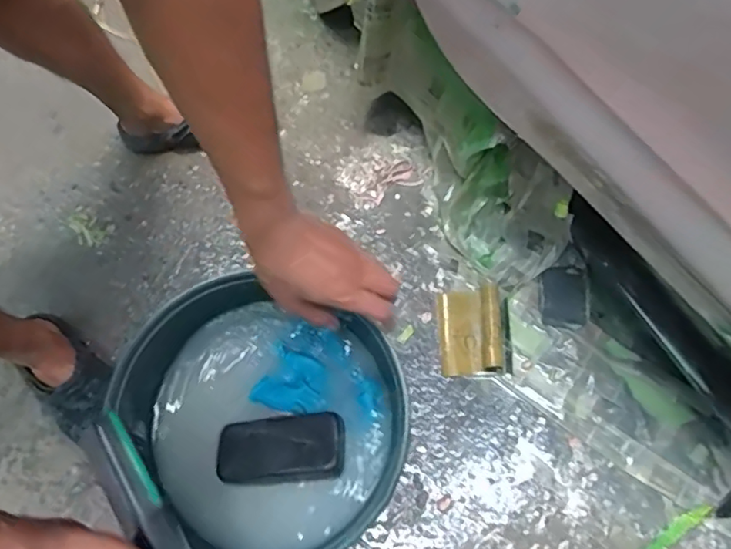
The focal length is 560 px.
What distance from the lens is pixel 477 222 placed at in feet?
3.174

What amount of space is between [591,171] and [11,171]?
0.988m

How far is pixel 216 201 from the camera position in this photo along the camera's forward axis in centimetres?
101.3

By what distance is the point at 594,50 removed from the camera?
1.646 feet

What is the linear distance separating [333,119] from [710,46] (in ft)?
2.417

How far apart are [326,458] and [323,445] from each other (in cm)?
1.4

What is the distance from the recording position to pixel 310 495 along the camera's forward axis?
59.2 cm

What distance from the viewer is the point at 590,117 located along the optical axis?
1.816 feet

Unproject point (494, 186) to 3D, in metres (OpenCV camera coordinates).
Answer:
(0.208, -0.141, 0.921)

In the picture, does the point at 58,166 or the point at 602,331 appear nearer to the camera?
the point at 602,331

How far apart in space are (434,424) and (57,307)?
0.655m

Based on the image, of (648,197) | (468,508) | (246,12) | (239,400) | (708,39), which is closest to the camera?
(246,12)

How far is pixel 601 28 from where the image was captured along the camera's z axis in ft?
1.579

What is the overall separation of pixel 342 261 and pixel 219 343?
0.804 feet

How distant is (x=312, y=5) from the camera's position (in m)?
1.151

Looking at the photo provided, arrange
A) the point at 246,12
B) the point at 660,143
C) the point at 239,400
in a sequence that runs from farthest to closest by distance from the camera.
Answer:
the point at 239,400
the point at 660,143
the point at 246,12

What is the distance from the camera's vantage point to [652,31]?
0.442 meters

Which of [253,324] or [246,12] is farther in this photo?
[253,324]

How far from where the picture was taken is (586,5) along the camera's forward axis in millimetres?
480

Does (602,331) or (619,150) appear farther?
(602,331)

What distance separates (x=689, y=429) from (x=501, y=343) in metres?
0.303

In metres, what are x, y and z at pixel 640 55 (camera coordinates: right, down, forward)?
(0.222, -0.177, 0.466)

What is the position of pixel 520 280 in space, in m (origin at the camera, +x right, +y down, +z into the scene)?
(0.255, 0.010, 0.943)
